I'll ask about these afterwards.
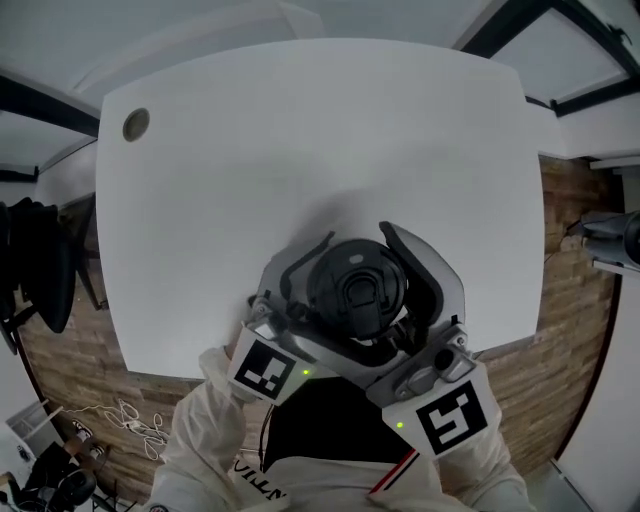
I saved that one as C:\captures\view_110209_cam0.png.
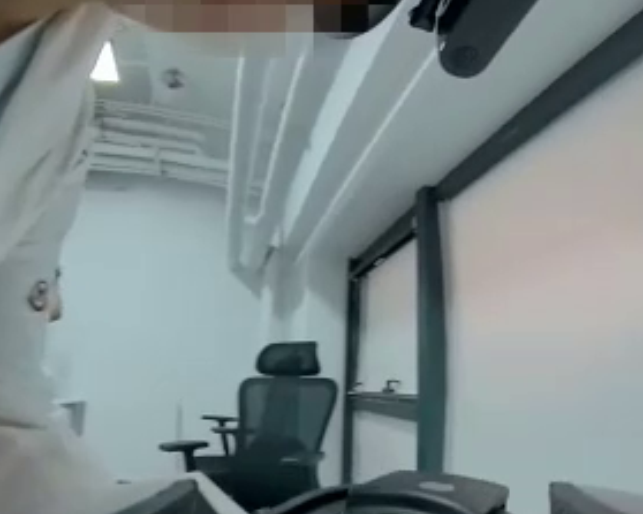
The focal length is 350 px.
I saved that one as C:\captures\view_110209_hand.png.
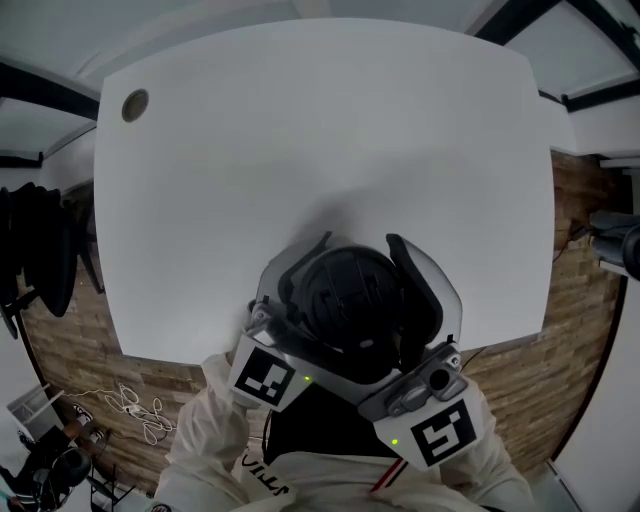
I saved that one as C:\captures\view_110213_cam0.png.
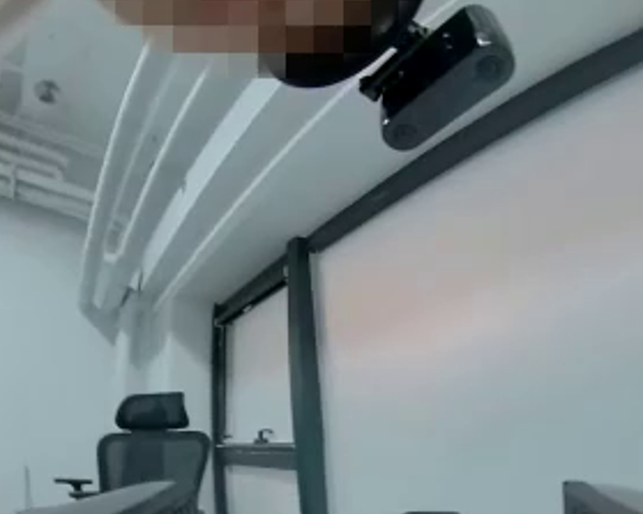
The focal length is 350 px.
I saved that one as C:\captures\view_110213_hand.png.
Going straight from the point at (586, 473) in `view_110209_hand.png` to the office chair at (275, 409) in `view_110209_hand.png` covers 1.28m.
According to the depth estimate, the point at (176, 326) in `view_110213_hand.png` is 1.99m from the camera.
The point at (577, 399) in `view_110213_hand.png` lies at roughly 0.58m from the camera.
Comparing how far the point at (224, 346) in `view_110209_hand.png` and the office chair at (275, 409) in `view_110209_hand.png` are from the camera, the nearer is the office chair at (275, 409) in `view_110209_hand.png`.
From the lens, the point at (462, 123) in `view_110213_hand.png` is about 1.01m away.
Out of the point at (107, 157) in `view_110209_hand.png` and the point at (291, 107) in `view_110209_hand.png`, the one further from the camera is the point at (107, 157) in `view_110209_hand.png`.
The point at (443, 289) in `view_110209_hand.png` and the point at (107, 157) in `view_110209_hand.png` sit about 2.88m from each other.
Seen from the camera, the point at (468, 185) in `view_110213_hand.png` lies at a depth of 0.99m.
